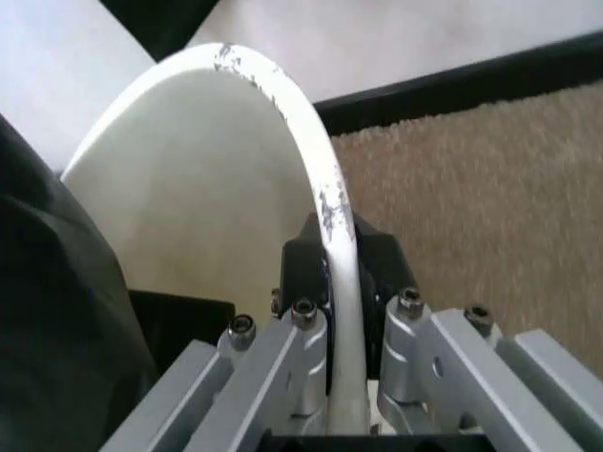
Find which of the surface at (239, 196) and the surface at (571, 73) lies farther from the camera.
=> The surface at (571, 73).
What distance separates the surface at (43, 110) from the camera in centimeters?
=> 53.6 centimetres.
What's the camera's distance to the surface at (496, 214) in centimeters?
=> 33.6 centimetres.
What depth does the camera see the surface at (266, 88) at in centimeters?
=> 14.1 centimetres.
